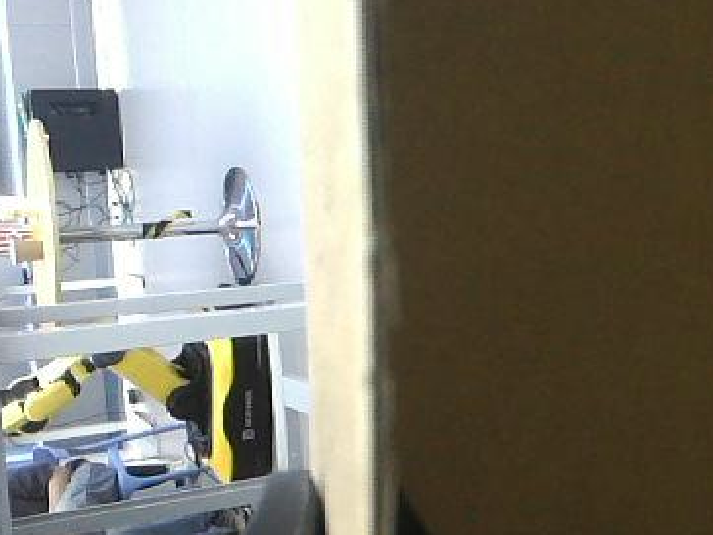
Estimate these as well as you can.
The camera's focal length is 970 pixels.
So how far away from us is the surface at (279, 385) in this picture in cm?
317 cm

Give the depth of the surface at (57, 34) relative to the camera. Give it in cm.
543 cm

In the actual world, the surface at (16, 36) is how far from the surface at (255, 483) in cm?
323 cm

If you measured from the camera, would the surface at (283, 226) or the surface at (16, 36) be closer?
the surface at (283, 226)

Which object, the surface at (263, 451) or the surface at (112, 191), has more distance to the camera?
the surface at (112, 191)

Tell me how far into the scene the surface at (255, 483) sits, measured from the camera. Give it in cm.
333 cm

